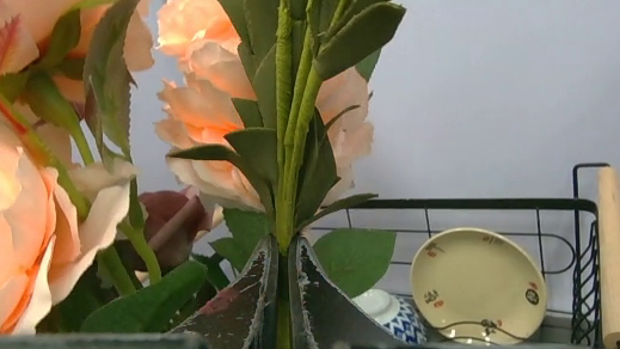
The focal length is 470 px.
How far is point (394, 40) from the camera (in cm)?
57.0
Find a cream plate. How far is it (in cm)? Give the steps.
Position in the image: (480, 292)
Opposite edges: (411, 286), (545, 286)
Size in the image = 545 − 411 = 134 px
True size ≈ 15.1 cm
Depth = focal length × true size ÷ size in the image = 470 × 15.1 ÷ 134 = 53.0 cm
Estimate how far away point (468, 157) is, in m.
0.583
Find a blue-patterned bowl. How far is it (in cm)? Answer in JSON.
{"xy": [387, 310], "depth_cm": 55.2}
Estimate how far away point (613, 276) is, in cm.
32.3
